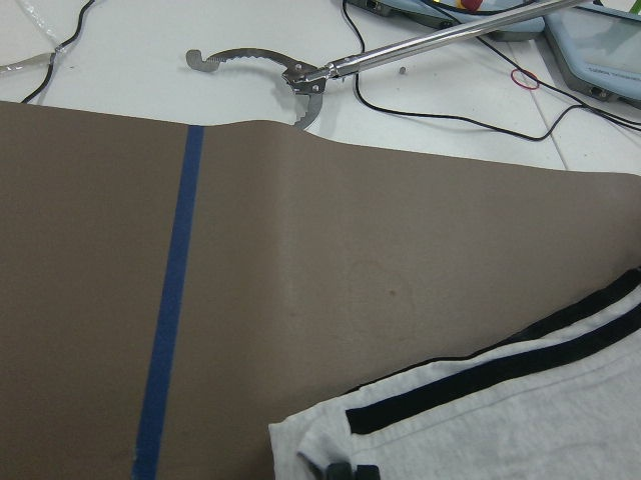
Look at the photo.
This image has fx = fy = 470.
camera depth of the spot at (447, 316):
27 cm
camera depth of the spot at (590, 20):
71 cm
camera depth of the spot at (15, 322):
21 cm
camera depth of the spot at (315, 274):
26 cm
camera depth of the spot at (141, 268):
24 cm
